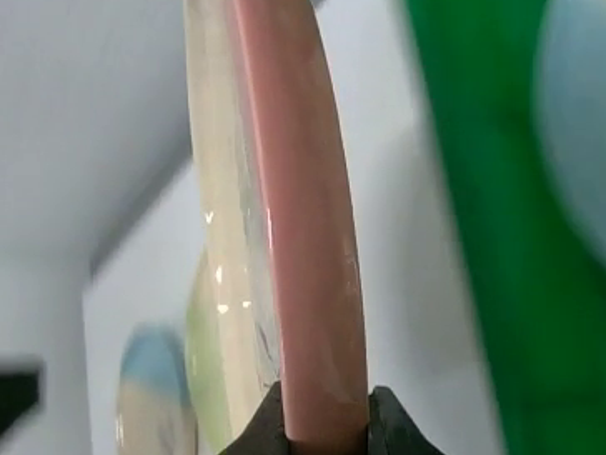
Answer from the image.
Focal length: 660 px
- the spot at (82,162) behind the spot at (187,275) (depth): 15 cm.
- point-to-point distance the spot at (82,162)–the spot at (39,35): 21 cm.
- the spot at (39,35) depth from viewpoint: 58 cm.
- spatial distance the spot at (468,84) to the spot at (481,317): 10 cm.
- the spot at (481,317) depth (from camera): 23 cm.
